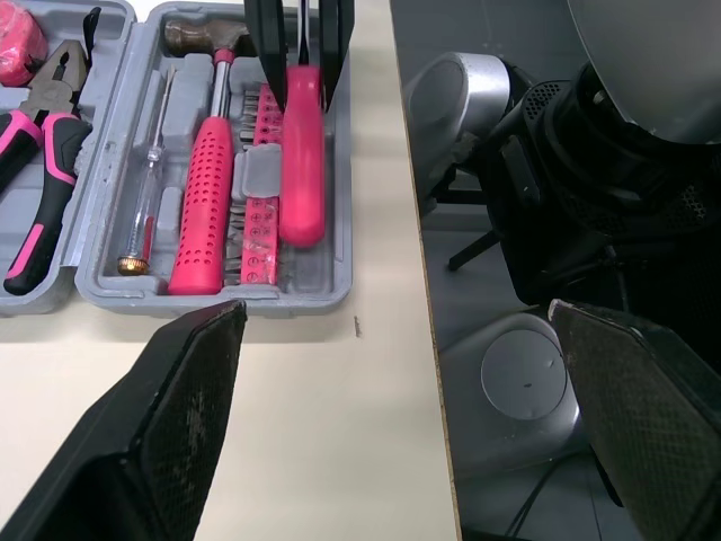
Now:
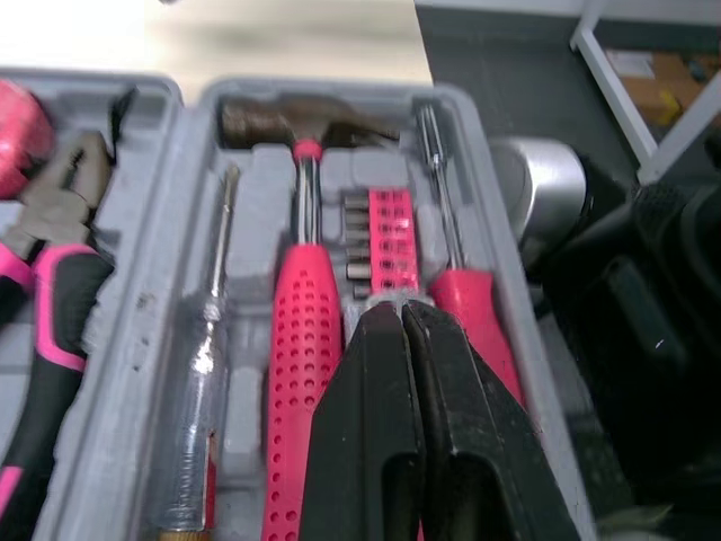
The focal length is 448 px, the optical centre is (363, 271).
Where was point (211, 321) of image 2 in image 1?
[152, 161]
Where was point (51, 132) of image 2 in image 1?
[44, 40]
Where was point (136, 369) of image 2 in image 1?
[105, 180]
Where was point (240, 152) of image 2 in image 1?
[178, 58]
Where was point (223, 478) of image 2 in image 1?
[157, 244]
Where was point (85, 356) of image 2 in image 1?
[75, 177]
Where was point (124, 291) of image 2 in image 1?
[97, 140]
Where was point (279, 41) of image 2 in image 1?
out of view
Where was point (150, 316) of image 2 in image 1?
[113, 153]
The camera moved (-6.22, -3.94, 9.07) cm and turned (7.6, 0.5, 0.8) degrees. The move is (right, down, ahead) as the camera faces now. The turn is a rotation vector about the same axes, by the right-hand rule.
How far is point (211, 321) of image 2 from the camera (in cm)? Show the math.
In image 1: (152, 161)
Lens distortion: small
Corrected for the turn = (152, 161) rotated by (-7.6, -0.5, -0.8) degrees = (151, 225)
Parallax in y = 225 - 321 = -96 px
Pixels from centre = 225 - 271 = -46 px
Depth = (focal length * move down - pixels from centre * move ahead) / parallax = (448 * (-3.94) - (-46) * 9.07) / (-96) = (-1765.12 - (-417.22)) / (-96) = -1347.9 / (-96) = 14.0 cm
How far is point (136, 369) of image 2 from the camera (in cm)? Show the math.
In image 1: (105, 180)
Lens distortion: small
Corrected for the turn = (105, 180) rotated by (-7.6, -0.5, -0.8) degrees = (103, 244)
Parallax in y = 244 - 369 = -125 px
Pixels from centre = 244 - 271 = -27 px
Depth = (focal length * move down - pixels from centre * move ahead) / parallax = (448 * (-3.94) - (-27) * 9.07) / (-125) = (-1765.12 - (-244.89)) / (-125) = -1520.23 / (-125) = 12.2 cm
